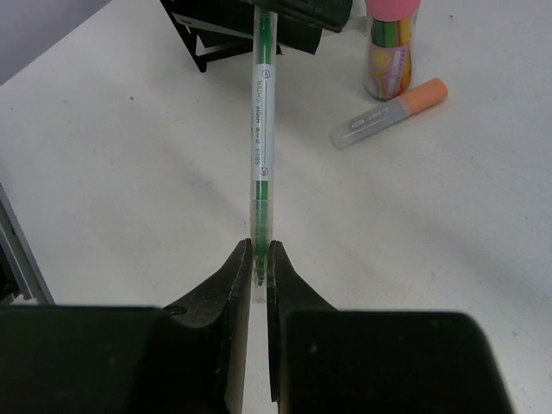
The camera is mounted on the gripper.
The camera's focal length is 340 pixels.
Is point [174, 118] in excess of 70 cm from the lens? no
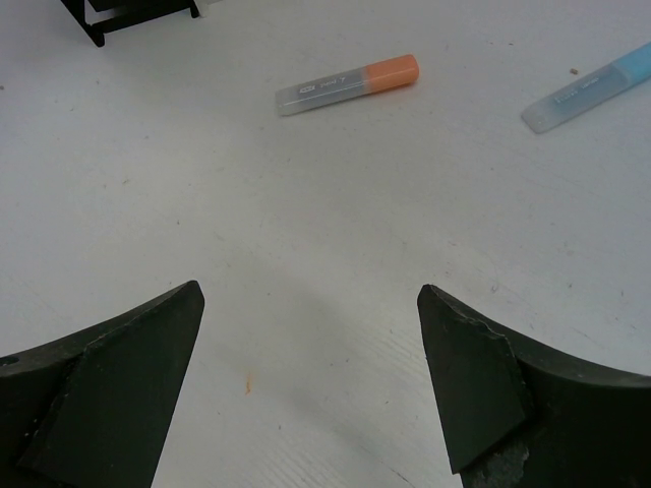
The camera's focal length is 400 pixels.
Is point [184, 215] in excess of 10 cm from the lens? yes
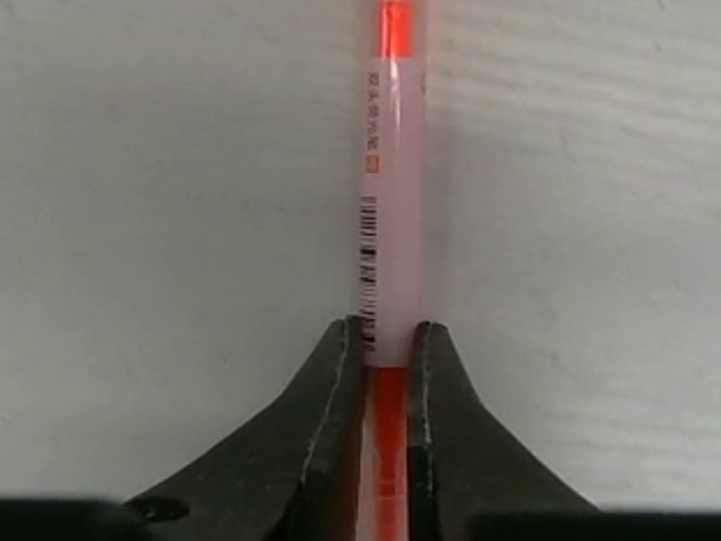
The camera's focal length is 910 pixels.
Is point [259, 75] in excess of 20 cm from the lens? no
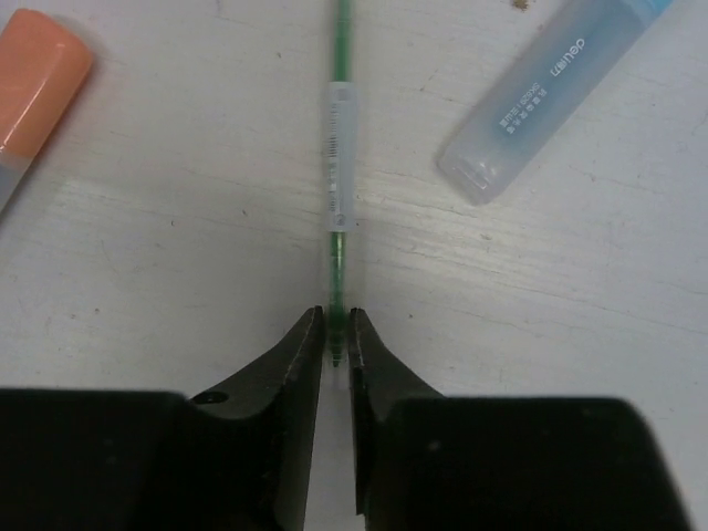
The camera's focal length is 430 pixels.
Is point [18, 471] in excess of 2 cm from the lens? yes
